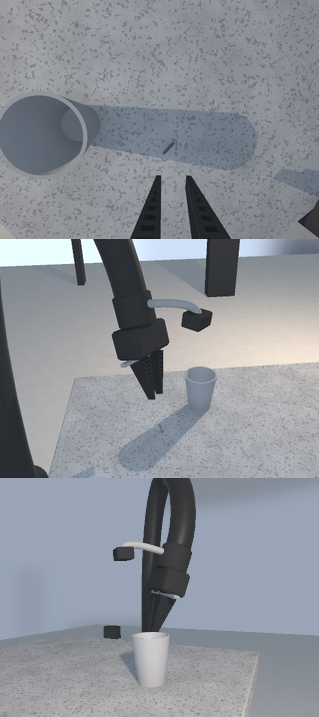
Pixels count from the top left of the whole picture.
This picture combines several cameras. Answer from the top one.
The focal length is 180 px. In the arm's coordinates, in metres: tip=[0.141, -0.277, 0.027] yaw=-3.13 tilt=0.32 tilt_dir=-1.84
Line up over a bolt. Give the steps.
Bolt: pixel (170, 146)
Spot straight below the gripper: (164, 157)
Error right in the picture ~ 0.006 m
Error up in the picture ~ 0.016 m
Picture right, in the arm's axes = (cos(yaw), sin(yaw)) = (cos(-3.13), sin(-3.13)) = (-1.000, -0.012)
Picture up, in the arm's axes = (-sin(yaw), cos(yaw)) = (0.012, -1.000)
Move = error right * picture right + error up * picture up = 0.006 * (-1.000, -0.012) + 0.016 * (0.012, -1.000) = (-0.006, -0.016) m
Target = tip + move = (0.141, -0.277) + (-0.006, -0.016) = (0.135, -0.293) m
Length of the move = sqrt((-0.006)**2 + (-0.016)**2) = 0.017 m
Already lined up (within 0.02 m)? 0.017 < 0.02, so yes
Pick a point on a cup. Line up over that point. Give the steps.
Cup: pixel (45, 134)
Spot straight below the gripper: (164, 157)
Error right in the picture ~ -0.123 m
Error up in the picture ~ 0.035 m
Picture right, in the arm's axes = (cos(yaw), sin(yaw)) = (cos(-3.13), sin(-3.13)) = (-1.000, -0.012)
Picture up, in the arm's axes = (-sin(yaw), cos(yaw)) = (0.012, -1.000)
Move = error right * picture right + error up * picture up = -0.123 * (-1.000, -0.012) + 0.035 * (0.012, -1.000) = (0.123, -0.034) m
Target = tip + move = (0.141, -0.277) + (0.123, -0.034) = (0.264, -0.311) m
Length of the move = sqrt(0.123**2 + (-0.034)**2) = 0.128 m
Already lined up (within 0.02 m)? 0.128 >= 0.02, so no
